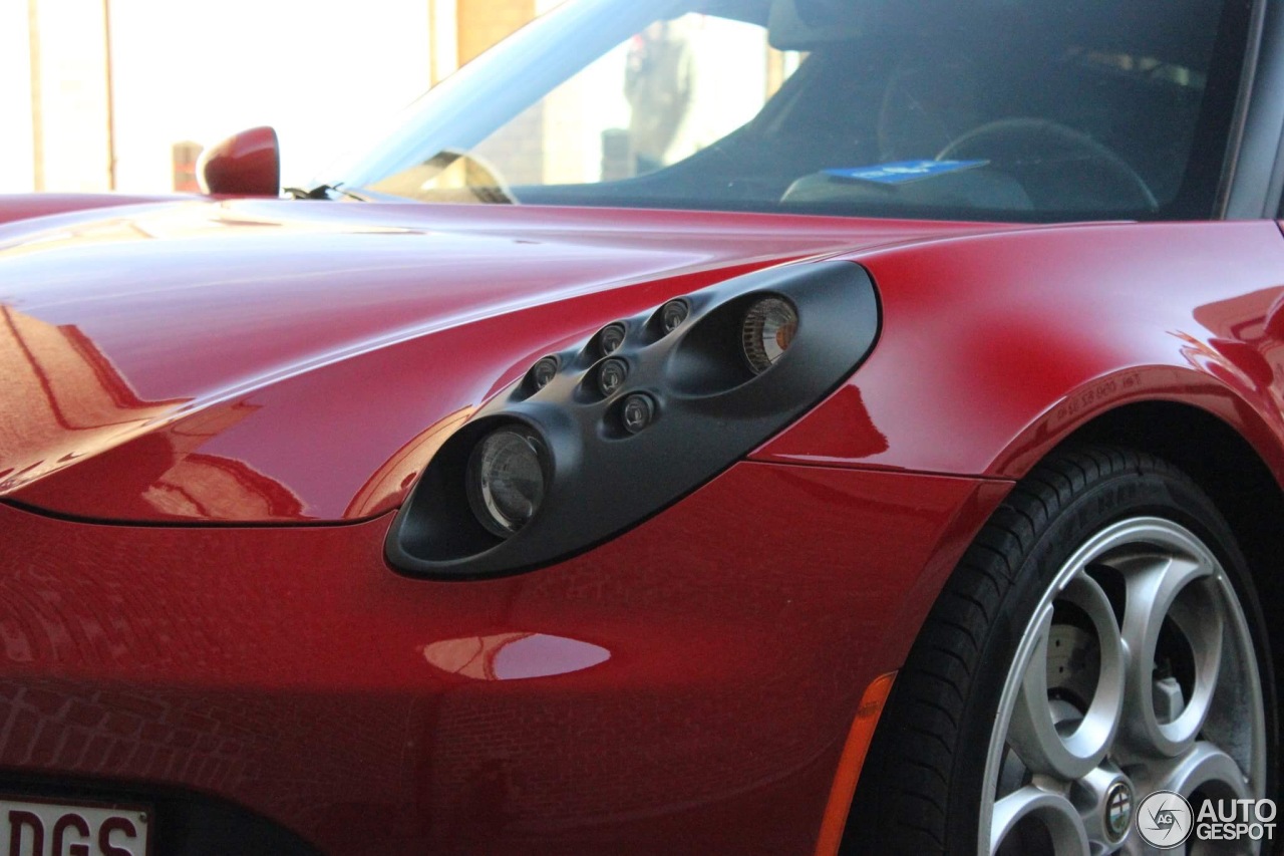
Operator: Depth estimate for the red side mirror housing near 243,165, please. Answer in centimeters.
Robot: roughly 352.3 cm
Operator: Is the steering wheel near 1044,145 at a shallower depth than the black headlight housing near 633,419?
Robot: no
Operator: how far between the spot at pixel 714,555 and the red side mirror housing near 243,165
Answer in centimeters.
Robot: roughly 158.3 cm
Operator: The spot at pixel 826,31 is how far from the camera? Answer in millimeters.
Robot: roughly 3254 mm
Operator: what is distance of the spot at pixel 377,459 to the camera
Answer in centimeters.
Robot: roughly 225.0 cm
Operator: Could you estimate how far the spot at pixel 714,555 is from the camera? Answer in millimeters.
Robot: roughly 2172 mm
